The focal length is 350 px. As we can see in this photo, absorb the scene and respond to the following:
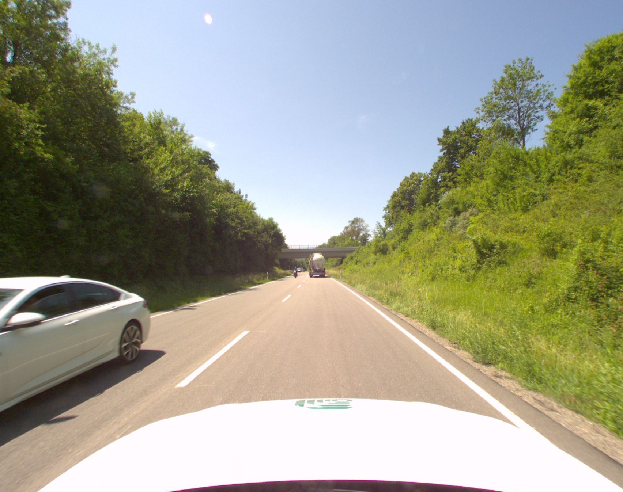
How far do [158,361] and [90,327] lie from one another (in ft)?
4.57

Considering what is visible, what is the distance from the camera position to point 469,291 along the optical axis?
52.5 ft

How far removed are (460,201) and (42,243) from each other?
106ft

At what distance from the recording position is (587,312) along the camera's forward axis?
28.8 feet

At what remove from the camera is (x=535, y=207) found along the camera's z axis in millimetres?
21556

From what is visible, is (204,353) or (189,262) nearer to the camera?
(204,353)

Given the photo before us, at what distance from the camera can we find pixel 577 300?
32.4ft

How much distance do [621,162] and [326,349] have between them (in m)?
19.3

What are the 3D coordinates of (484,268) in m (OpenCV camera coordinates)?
(8.26, 1.06, 16.68)

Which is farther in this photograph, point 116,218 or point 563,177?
point 563,177

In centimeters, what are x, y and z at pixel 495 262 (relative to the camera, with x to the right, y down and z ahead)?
(888, 82, 1688)

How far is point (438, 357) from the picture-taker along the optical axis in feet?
18.6

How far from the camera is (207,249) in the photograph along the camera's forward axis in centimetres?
3333

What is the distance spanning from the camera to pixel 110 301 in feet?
17.5

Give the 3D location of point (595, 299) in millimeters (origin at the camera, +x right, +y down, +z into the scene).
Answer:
(7488, 1398, 9125)

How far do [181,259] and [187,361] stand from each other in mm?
22615

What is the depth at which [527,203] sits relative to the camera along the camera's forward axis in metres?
23.6

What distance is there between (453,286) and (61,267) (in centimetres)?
1819

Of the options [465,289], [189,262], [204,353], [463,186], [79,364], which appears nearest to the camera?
[79,364]

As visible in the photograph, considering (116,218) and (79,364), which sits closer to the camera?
(79,364)

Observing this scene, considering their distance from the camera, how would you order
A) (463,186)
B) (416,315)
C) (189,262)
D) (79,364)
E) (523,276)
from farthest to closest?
(463,186), (189,262), (523,276), (416,315), (79,364)

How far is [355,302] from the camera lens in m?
15.3

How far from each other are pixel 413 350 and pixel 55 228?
14.3 m
